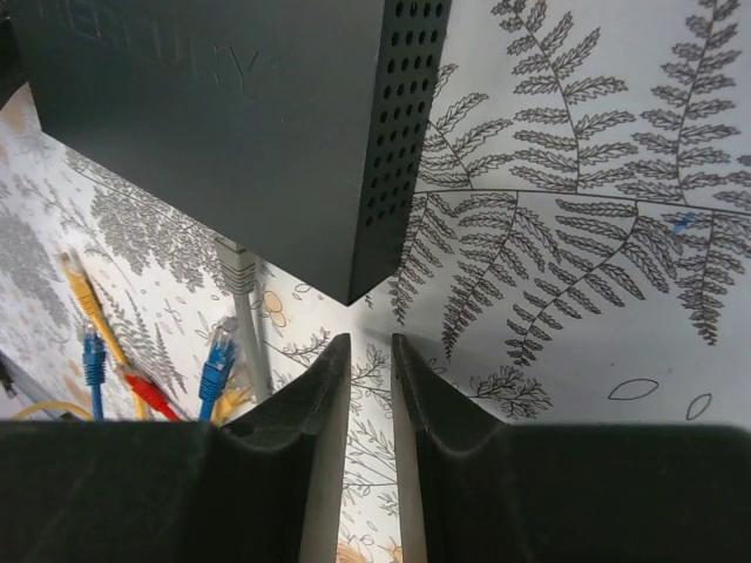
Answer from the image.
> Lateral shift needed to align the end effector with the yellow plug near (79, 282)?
7.5 in left
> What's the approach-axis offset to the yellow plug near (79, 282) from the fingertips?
approx. 4.3 in
